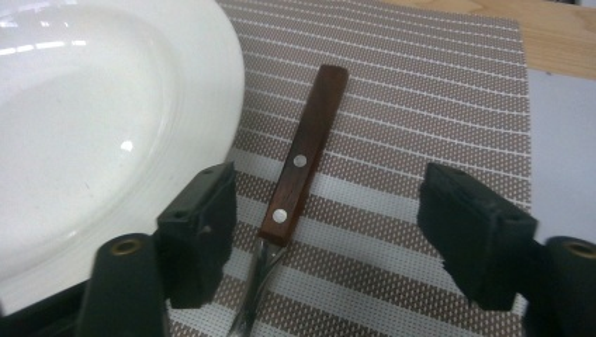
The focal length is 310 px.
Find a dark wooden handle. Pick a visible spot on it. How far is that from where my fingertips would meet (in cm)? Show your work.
Where the fingertips would meet: at (321, 186), depth ~ 11.2 cm
Dark wooden handle: at (286, 204), depth ~ 12.9 cm
Ahead = object depth - fingertip depth = 12.9 - 11.2 = 1.7 cm
Right of the fingertips ~ -1.4 cm
Down from the fingertips ~ 0.9 cm
Total distance = sqrt(ahead**2 + right**2 + down**2) = sqrt(1.7**2 + (-1.4)**2 + 0.9**2) = 2.4 cm
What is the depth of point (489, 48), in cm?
18.0
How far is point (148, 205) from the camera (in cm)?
10.9
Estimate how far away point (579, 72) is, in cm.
18.7
